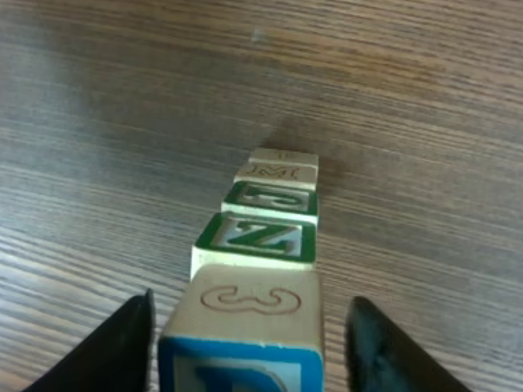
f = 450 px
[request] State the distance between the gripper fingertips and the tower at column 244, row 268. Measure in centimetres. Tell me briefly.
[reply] Close to 1.3 centimetres.
